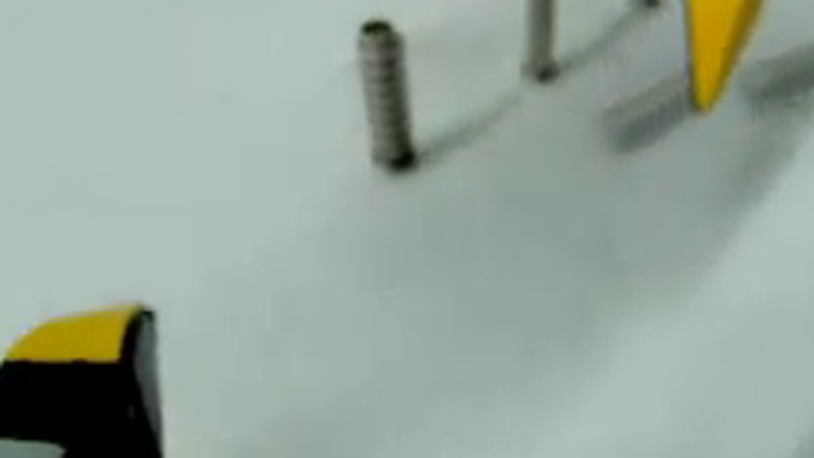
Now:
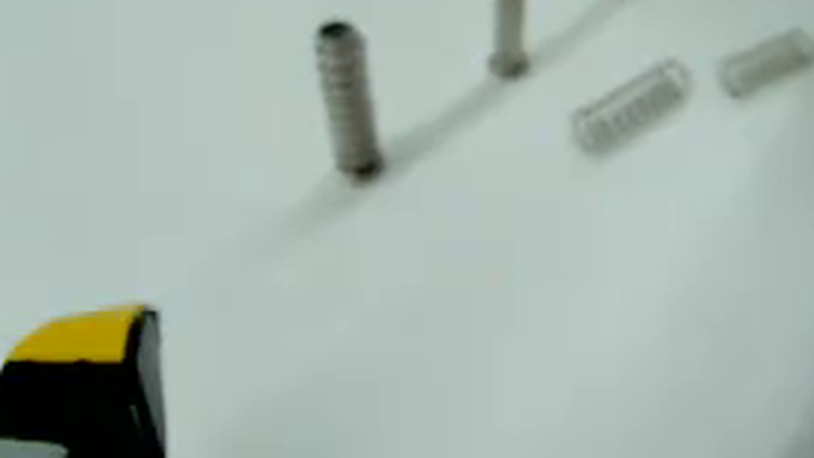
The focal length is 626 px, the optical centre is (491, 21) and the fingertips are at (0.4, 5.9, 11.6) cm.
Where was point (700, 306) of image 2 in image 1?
[716, 300]
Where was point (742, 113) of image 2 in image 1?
[764, 120]
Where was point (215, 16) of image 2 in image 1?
[257, 18]
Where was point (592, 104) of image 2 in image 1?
[619, 109]
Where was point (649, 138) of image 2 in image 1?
[673, 143]
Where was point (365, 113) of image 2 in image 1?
[403, 107]
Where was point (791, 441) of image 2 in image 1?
[801, 443]
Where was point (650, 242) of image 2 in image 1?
[670, 237]
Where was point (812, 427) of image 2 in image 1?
out of view
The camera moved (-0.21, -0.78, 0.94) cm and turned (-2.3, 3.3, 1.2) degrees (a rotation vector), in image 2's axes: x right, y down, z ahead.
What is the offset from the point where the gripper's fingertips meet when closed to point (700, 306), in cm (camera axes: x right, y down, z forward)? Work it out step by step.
Match in image 1: (716, 300)
Lens distortion: large, but it mostly cancels out here
Without the rotation = (716, 300) rotated by (2.3, -3.3, -1.2) degrees = (678, 261)
Disparity in y = 261 - 306 = -45 px
Pixels from centre = 261 - 21 = 240 px
Depth = (focal length · move down - pixels from centre · move ahead) / disparity = (626 · (-0.78) - 240 · 0.94) / (-45) = (-488.28 - 225.6) / (-45) = -713.88 / (-45) = 15.9 cm
Right of the camera ≈ 6.0 cm
Down from the camera ≈ 8.2 cm
Offset = (right, down, depth) - fingertips = (6.0, 8.2, 15.9) - (0.4, 5.9, 11.6) = (5.6, 2.3, 4.3) cm
Between the fingers? no
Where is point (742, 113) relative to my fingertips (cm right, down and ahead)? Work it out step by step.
Match in image 1: (764, 120)
Lens distortion: too large to triangulate
Depth ≈ 23.3 cm
Right of the camera ≈ 9.9 cm
Down from the camera ≈ 3.7 cm
Offset = (right, down, depth) - fingertips = (9.9, 3.7, 23.3) - (0.4, 5.9, 11.6) = (9.5, -2.2, 11.7) cm
Between the fingers? no
